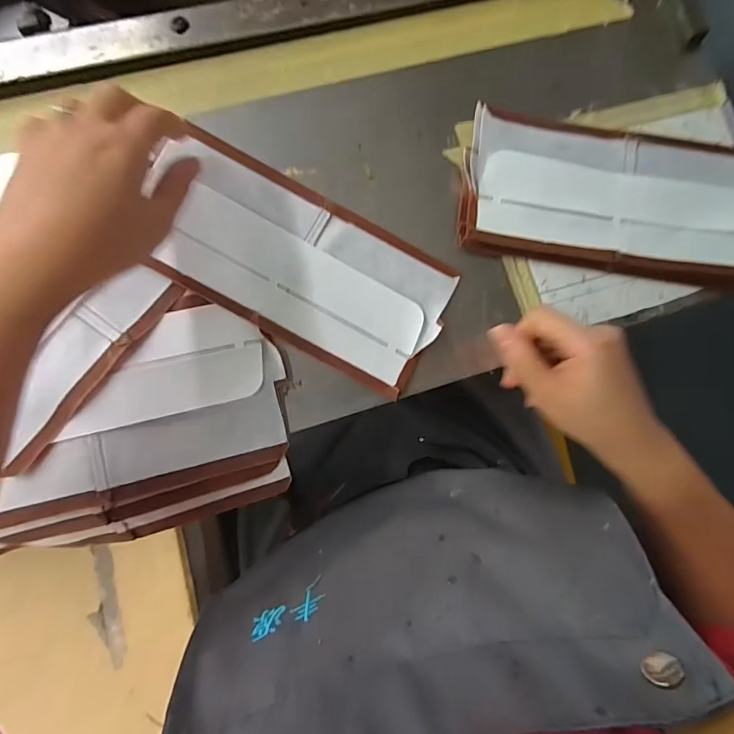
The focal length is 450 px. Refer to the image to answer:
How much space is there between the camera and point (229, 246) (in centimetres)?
32.1

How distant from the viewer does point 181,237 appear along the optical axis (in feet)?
1.044

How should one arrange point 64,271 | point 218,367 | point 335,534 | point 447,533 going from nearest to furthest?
1. point 64,271
2. point 447,533
3. point 335,534
4. point 218,367

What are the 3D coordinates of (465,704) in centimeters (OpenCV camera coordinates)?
(3.6, 12.4, 16.4)

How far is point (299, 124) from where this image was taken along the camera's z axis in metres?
0.335

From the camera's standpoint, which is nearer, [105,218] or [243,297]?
[105,218]

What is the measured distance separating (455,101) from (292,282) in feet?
0.621

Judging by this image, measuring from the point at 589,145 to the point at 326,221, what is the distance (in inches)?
8.31

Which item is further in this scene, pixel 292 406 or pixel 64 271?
pixel 292 406

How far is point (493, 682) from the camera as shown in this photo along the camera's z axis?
0.169m

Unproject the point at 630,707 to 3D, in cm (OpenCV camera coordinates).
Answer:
(9.5, 12.3, 15.7)

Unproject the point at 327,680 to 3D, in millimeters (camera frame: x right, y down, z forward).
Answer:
(-16, 130, 189)

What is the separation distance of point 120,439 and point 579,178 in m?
0.378

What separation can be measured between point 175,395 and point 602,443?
0.275 meters

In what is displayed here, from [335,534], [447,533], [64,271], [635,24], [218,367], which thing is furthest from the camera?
[635,24]

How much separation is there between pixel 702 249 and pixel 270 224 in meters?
0.328

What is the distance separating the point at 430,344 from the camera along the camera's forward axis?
318 mm

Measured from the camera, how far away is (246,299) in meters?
0.317

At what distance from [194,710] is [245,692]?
22mm

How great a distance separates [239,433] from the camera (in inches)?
12.14

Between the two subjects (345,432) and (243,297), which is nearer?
(243,297)

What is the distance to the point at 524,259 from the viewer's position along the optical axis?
1.083ft

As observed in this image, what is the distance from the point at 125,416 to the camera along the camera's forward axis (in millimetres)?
308
